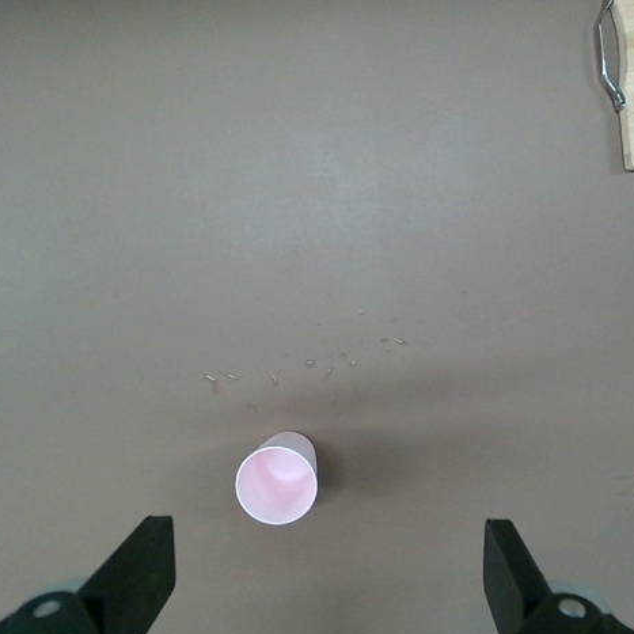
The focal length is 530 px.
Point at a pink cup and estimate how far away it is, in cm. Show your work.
Location: (274, 482)
Edge pixels: (236, 478), (317, 478)
Size in the image = 317 - 236 = 81 px
Actual size ≈ 8.1 cm
Distance = focal length * actual size / size in the image = 530 * 8.1 / 81 = 53.0 cm
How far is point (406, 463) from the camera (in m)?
0.57
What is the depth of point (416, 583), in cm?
58.5
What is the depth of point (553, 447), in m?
0.57
